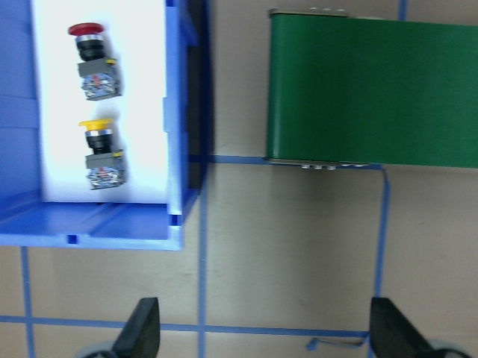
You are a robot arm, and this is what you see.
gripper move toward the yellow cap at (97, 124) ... left: 17 cm, up: 9 cm and forward: 24 cm
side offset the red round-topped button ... left: 18 cm
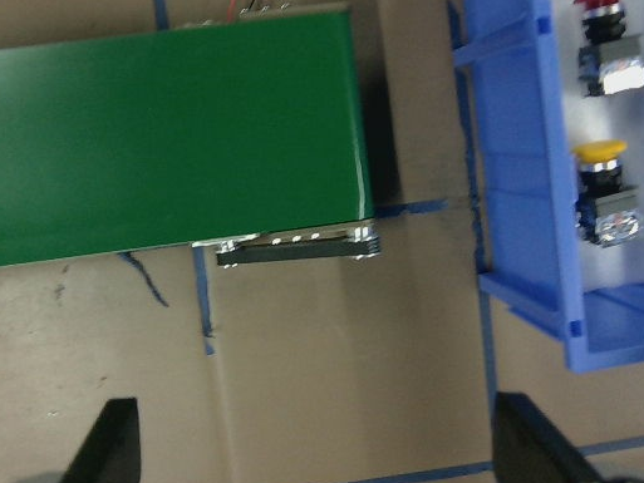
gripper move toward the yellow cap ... right: 23 cm, up: 6 cm and forward: 29 cm
